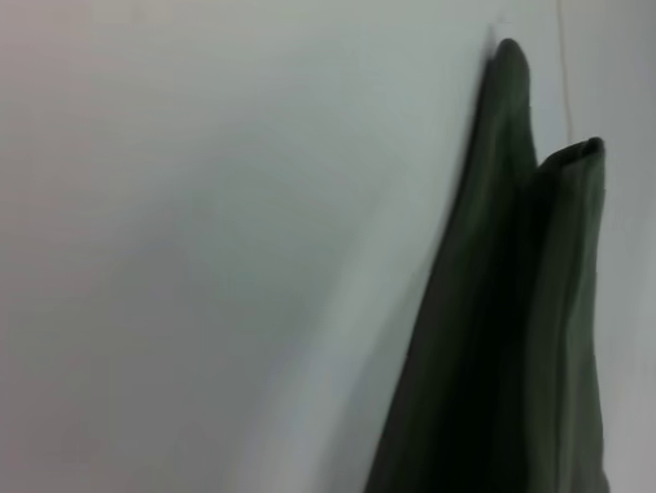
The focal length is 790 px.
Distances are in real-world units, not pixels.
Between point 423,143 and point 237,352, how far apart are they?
0.10m

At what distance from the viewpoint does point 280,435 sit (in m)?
0.15

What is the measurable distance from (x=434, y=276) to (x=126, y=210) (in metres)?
0.13

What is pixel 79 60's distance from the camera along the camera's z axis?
102 mm

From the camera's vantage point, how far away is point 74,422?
10.4 centimetres

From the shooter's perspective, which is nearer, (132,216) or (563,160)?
(132,216)

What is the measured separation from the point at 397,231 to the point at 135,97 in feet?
0.33

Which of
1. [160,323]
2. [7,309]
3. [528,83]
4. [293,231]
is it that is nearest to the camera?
[7,309]

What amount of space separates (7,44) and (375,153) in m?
0.10

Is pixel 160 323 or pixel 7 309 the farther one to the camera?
pixel 160 323

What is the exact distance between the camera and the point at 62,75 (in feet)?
0.33

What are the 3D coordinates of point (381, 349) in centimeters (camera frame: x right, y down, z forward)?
(1.3, 2.5, 19.3)

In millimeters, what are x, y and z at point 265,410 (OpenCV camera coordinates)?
(-12, 30, 146)

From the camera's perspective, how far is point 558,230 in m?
0.25

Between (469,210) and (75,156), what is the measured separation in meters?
0.15

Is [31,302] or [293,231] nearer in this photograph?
[31,302]

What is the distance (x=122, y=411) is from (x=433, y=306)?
0.402 feet

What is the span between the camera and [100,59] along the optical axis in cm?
10.5

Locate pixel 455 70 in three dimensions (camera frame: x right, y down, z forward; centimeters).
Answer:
(3.7, -5.1, 23.2)

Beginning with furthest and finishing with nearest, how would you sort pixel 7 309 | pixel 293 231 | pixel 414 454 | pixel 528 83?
pixel 528 83 → pixel 414 454 → pixel 293 231 → pixel 7 309

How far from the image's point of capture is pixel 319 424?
0.17 metres

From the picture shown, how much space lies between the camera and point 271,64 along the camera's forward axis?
0.466ft

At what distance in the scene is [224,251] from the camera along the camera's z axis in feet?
0.43
